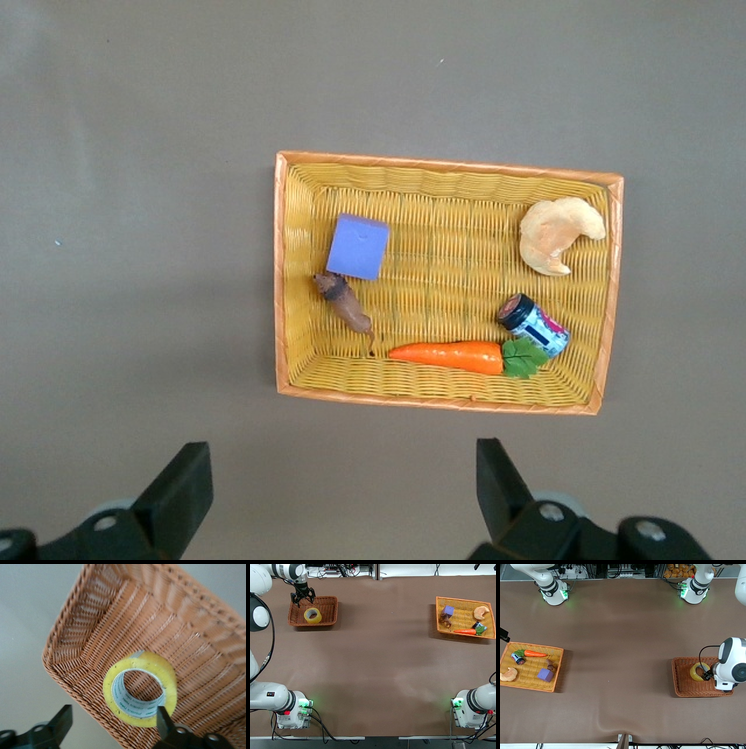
Query: how far away is the point at x=695, y=102 from the camera in this shot
Measure in centimeters.
Result: about 54.6 cm
Query: What's the camera's distance to the yellow tray near x=299, y=270 (centimeters)?
Result: about 54.1 cm
Query: I need to know if the point at x=541, y=425 is closer than 30 cm to the camera.
Result: no
